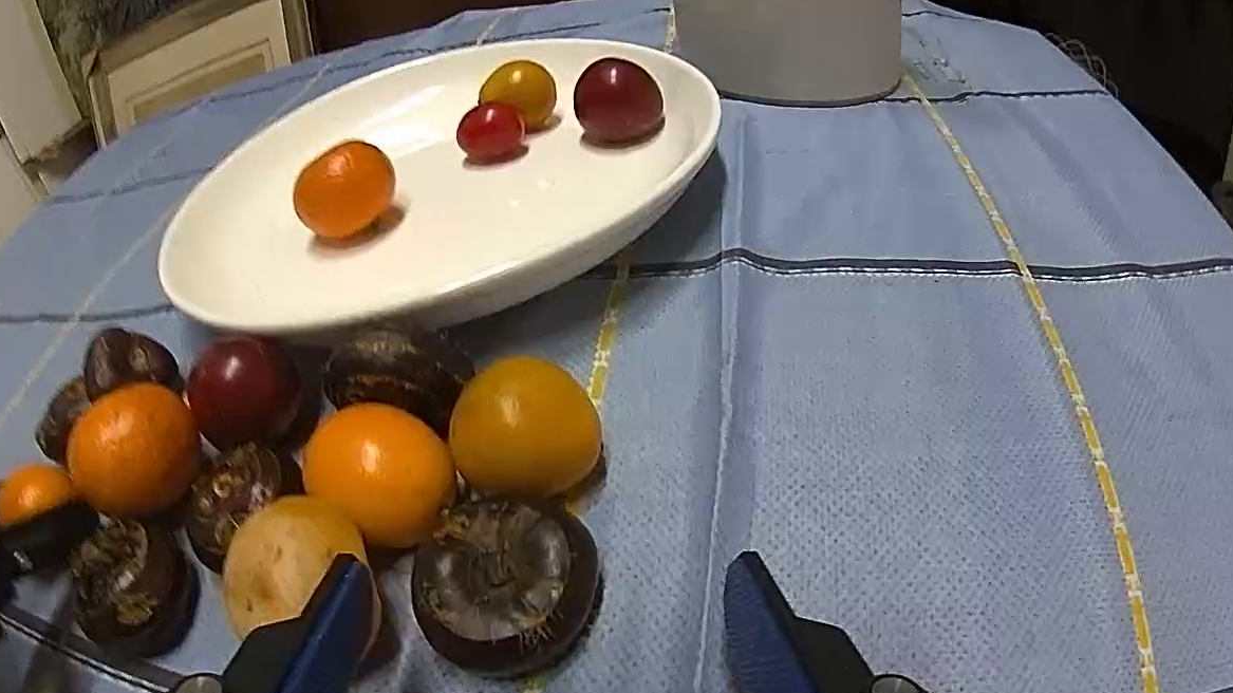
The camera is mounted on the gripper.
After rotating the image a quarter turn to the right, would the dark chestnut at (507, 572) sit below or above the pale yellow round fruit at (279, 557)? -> Below
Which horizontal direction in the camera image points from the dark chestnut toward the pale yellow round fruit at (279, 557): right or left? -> Left
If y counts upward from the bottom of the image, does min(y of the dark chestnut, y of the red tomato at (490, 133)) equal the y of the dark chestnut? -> Yes
